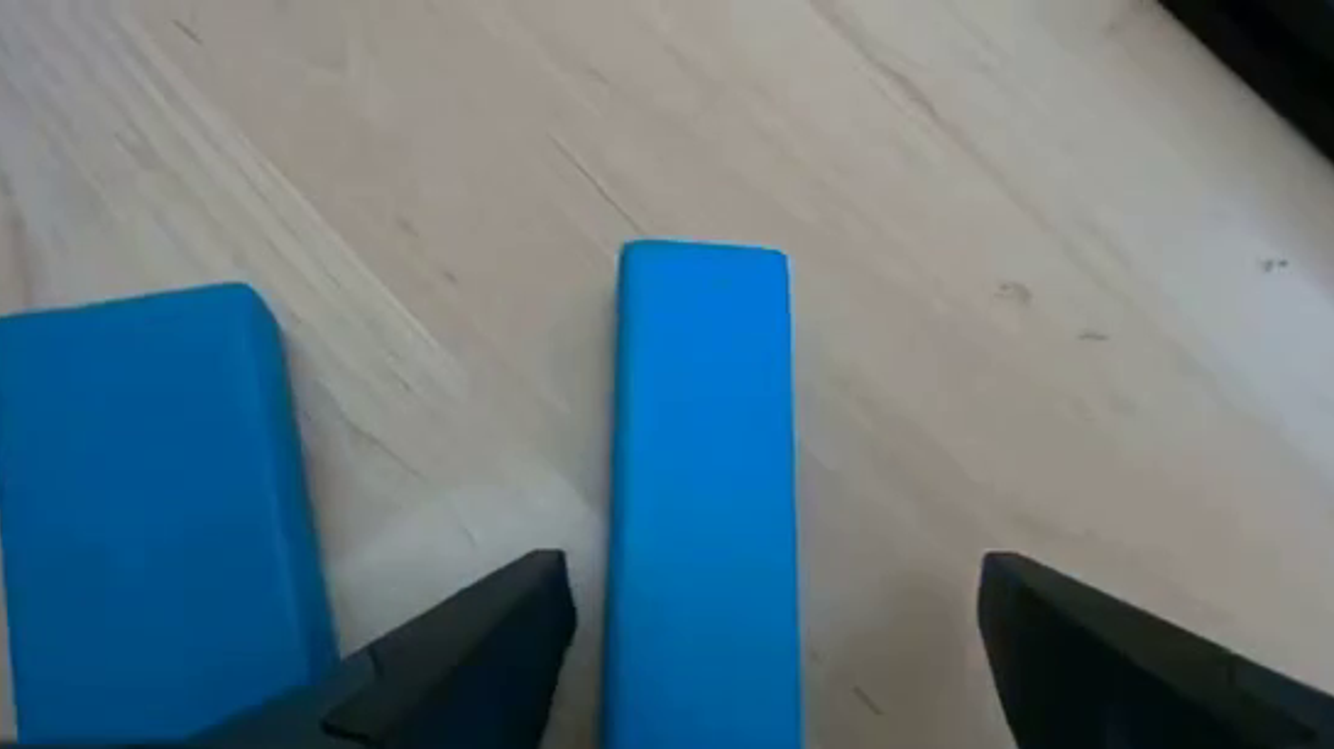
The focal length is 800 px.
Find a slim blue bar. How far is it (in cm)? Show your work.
Pixel: (698, 520)
Opposite edges: (610, 528), (796, 528)
Span in pixels = 796 - 610 = 186 px
True span: about 2.3 cm
Depth = focal length * true span / span in pixels = 800 * 2.3 / 186 = 9.9 cm
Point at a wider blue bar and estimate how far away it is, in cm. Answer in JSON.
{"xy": [145, 503], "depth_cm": 8.7}
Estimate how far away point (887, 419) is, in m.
0.122
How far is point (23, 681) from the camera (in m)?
0.081
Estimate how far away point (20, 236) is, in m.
0.105
